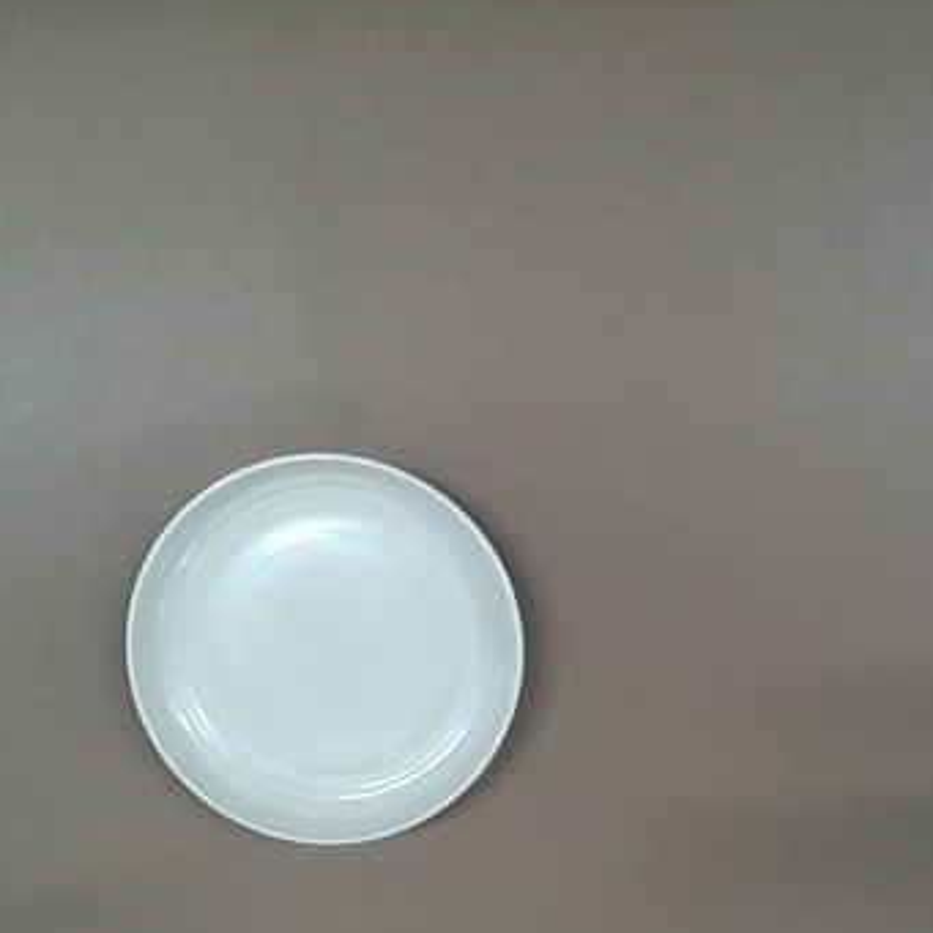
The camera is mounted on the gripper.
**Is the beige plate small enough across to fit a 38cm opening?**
yes

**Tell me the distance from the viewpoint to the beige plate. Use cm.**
approximately 55.0cm

